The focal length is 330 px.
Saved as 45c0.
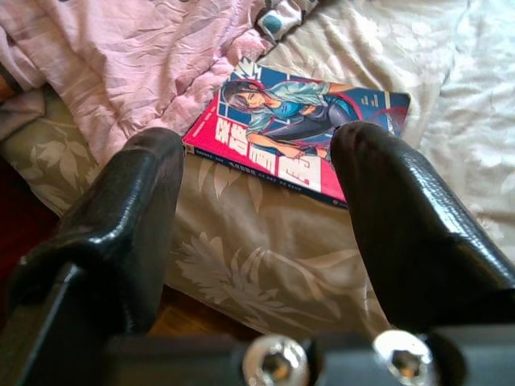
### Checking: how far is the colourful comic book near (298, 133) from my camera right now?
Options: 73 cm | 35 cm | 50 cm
35 cm

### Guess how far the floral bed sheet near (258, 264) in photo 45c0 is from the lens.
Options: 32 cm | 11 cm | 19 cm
32 cm

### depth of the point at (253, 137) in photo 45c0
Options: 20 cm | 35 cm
35 cm

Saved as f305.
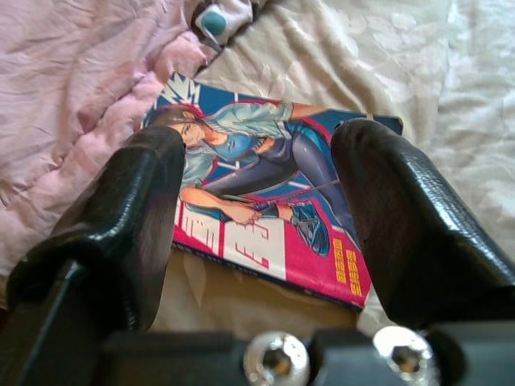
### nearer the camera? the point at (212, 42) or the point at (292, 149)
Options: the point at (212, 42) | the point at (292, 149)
the point at (292, 149)

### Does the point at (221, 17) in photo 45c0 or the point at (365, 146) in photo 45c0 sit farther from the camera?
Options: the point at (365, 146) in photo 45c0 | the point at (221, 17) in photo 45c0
the point at (221, 17) in photo 45c0

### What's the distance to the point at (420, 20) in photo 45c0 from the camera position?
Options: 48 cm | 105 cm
48 cm

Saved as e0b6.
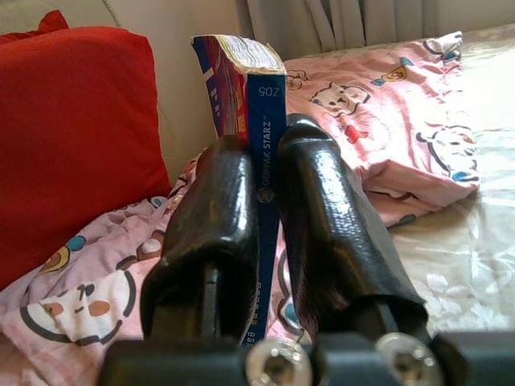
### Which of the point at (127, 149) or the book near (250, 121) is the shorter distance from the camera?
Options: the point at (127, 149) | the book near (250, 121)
the book near (250, 121)

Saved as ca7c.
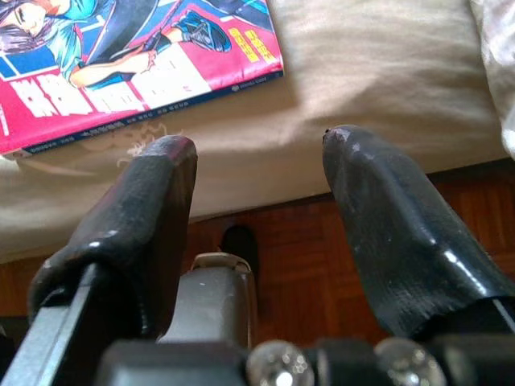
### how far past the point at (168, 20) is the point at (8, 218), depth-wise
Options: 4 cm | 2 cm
4 cm

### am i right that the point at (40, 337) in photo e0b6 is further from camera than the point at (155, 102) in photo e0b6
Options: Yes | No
No

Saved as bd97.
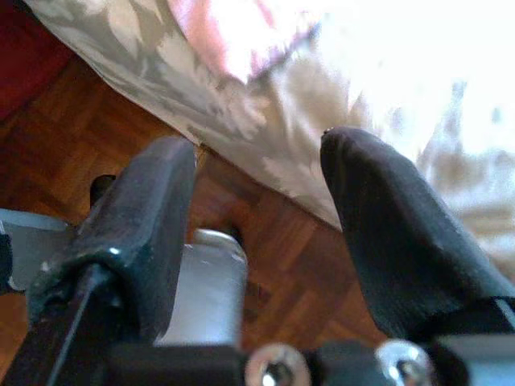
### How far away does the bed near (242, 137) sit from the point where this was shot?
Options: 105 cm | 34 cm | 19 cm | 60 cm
34 cm

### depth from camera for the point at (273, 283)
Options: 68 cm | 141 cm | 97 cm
68 cm

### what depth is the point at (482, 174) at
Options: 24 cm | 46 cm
24 cm

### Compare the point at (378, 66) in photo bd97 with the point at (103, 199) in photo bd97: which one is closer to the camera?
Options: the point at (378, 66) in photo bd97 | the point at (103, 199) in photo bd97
the point at (103, 199) in photo bd97

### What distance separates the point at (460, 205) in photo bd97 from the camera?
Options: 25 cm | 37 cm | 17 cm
25 cm

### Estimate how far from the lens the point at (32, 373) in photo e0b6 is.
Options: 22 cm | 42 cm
42 cm

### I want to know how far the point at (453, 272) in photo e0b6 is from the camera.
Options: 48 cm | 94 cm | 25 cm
48 cm

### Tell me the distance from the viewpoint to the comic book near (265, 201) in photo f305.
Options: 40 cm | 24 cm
24 cm

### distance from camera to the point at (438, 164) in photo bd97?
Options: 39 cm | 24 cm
24 cm

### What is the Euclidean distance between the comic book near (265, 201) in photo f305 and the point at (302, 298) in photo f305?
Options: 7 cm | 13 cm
7 cm

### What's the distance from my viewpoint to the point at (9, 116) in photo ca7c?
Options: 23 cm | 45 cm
23 cm

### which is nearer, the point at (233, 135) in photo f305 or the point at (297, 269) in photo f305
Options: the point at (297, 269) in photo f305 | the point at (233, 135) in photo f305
the point at (297, 269) in photo f305

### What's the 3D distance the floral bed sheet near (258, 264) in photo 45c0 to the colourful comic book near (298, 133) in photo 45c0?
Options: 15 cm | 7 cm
15 cm

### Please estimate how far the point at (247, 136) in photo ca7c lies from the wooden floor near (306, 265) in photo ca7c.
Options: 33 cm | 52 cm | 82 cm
52 cm

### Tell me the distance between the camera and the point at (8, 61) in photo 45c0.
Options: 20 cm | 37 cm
37 cm

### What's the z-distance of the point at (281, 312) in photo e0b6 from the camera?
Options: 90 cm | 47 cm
47 cm

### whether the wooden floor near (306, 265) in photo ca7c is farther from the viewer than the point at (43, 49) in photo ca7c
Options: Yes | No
Yes

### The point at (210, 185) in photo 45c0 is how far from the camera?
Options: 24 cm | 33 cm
33 cm

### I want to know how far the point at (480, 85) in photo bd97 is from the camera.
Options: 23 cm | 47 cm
23 cm

